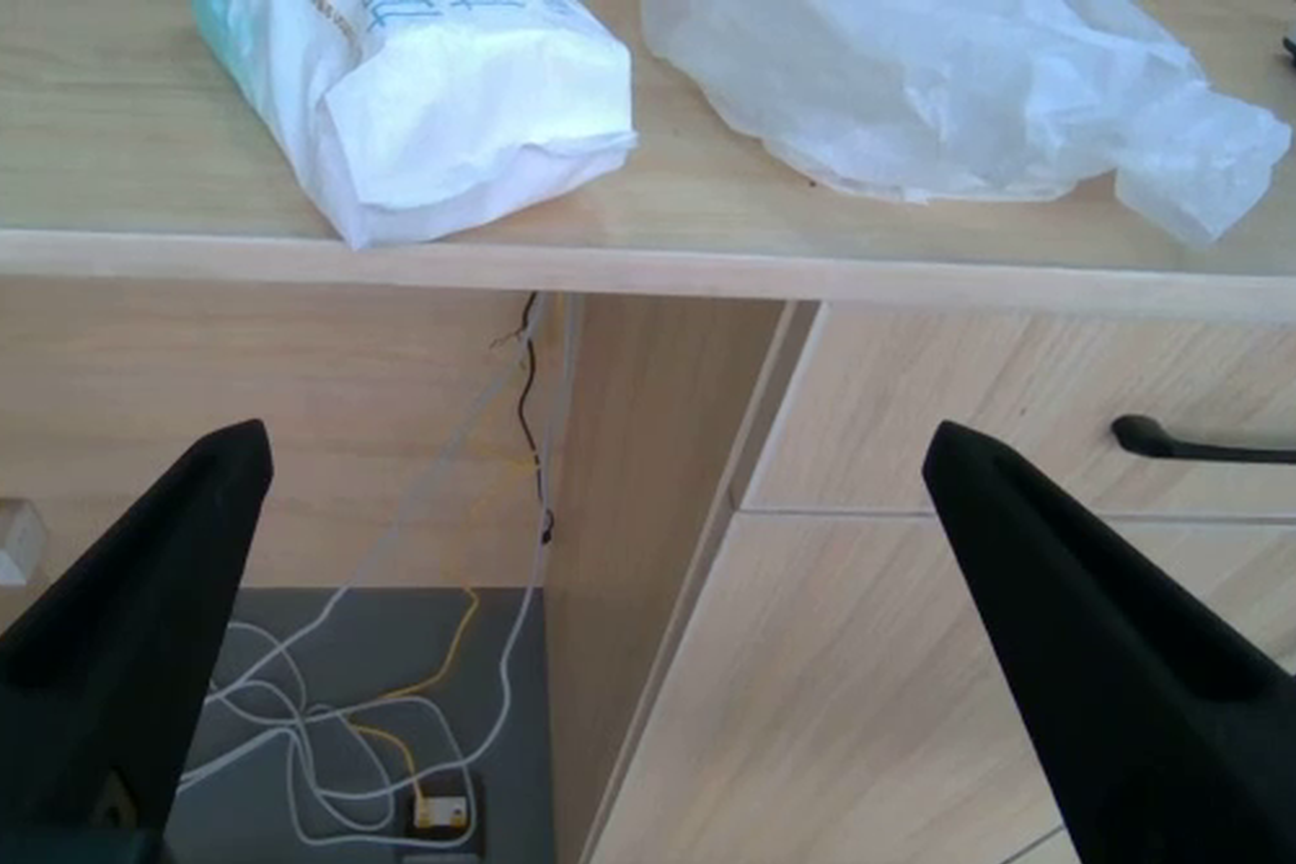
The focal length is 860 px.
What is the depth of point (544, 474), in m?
1.11
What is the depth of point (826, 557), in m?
0.46
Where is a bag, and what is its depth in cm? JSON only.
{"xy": [443, 104], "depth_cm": 27.2}
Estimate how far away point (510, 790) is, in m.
1.15
